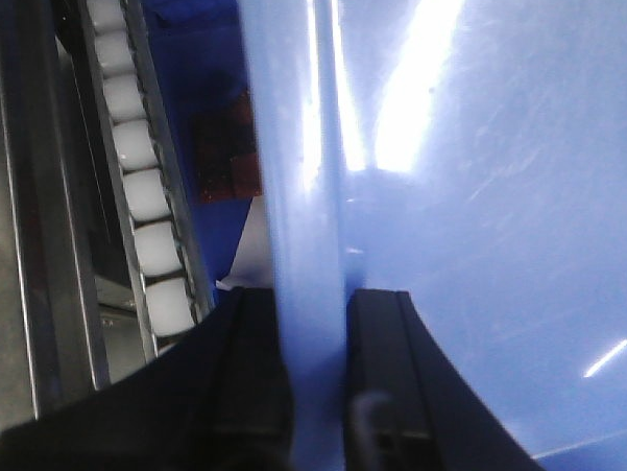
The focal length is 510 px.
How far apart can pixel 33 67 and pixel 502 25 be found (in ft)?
0.98

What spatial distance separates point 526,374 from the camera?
0.18 metres

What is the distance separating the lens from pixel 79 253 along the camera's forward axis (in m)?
0.30

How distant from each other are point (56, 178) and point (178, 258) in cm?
8.8

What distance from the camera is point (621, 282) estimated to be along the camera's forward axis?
0.564ft

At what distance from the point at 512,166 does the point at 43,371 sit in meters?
0.26

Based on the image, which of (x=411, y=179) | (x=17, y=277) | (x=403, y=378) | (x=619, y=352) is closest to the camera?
(x=403, y=378)

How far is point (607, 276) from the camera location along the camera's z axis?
0.17 meters

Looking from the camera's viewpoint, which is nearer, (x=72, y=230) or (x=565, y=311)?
(x=565, y=311)

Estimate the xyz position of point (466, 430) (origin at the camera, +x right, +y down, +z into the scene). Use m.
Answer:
(0.020, 0.026, 0.071)

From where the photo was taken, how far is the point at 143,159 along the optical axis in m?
0.33

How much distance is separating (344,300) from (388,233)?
1.95 inches

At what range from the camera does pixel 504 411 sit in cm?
18.5

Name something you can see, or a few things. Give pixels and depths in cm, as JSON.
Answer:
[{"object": "roller tracks", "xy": [135, 155], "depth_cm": 32.6}, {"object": "blue tray", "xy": [488, 195], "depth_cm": 14.8}]

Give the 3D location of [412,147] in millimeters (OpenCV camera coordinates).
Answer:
(26, -23, 135)

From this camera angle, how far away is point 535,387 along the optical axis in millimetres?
183

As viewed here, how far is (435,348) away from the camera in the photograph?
0.09 meters

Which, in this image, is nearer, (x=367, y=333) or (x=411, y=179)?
(x=367, y=333)
